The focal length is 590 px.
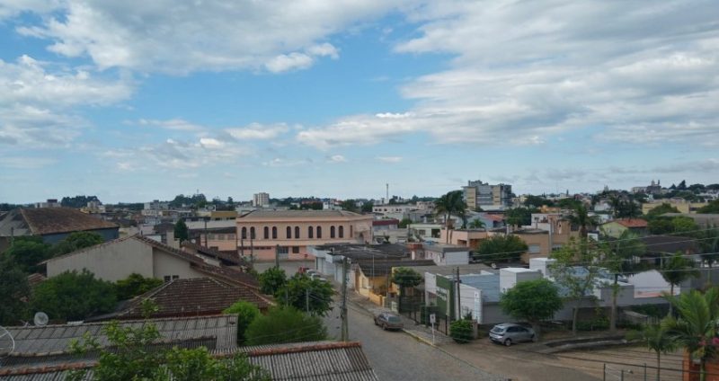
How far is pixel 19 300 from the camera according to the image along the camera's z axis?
22594 mm

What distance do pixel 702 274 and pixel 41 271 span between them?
3943 cm

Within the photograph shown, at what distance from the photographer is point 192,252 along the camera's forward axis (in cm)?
4272

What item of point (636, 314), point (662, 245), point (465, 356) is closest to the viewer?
point (465, 356)

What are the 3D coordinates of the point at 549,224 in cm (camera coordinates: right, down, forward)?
(1745, 309, 5403)

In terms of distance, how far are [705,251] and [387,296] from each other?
2564cm

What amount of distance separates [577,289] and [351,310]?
13839mm

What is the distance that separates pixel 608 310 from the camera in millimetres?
29125

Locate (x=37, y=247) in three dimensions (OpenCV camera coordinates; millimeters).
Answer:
(-21383, 3787, 39062)

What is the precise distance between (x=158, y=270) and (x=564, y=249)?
785 inches

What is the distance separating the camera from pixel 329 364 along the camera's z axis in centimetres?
1289

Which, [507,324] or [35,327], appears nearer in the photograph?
[35,327]

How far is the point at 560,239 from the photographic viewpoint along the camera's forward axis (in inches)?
2053

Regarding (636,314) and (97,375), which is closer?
(97,375)

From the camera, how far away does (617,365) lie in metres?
22.4

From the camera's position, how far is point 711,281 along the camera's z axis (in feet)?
111

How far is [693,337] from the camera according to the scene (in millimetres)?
16750

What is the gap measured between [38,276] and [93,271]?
168 inches

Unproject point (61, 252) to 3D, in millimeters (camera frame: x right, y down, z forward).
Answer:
(-20152, 4225, 39812)

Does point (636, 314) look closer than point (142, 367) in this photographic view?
No

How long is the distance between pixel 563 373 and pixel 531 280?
5.47 m

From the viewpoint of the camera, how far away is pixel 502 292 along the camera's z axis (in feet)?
93.1

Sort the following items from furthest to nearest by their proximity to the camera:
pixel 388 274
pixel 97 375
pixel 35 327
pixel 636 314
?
pixel 388 274
pixel 636 314
pixel 35 327
pixel 97 375
